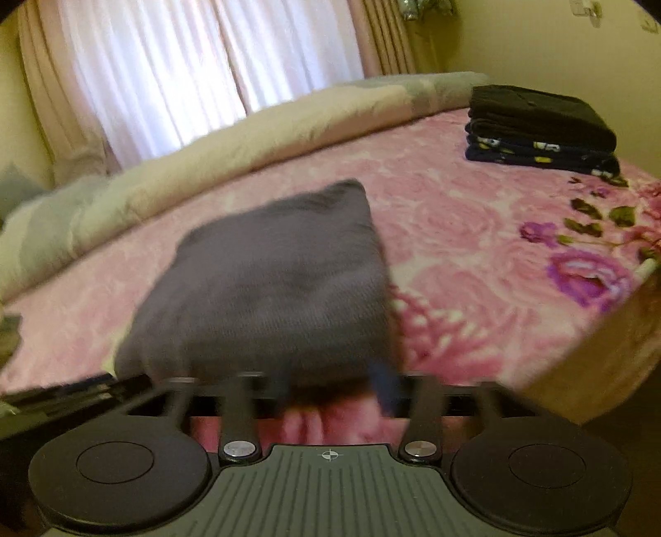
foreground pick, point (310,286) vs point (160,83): Point (310,286)
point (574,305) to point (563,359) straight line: 6.3cm
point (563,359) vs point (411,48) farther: Point (411,48)
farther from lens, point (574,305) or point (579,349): Point (574,305)
